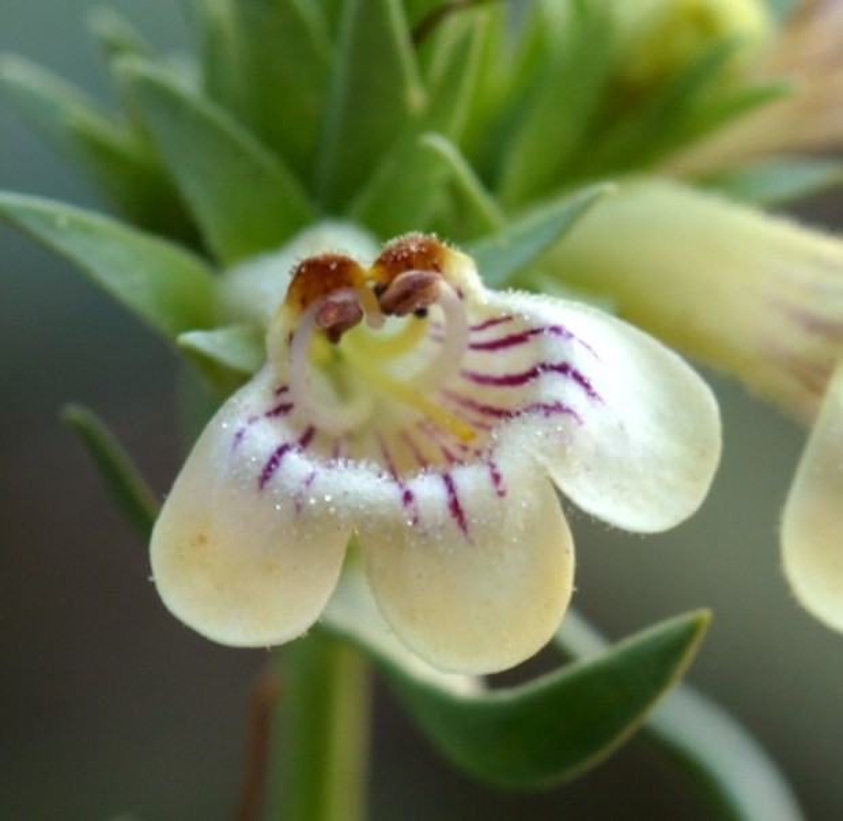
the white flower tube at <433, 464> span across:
11 millimetres
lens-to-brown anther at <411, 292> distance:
36 millimetres
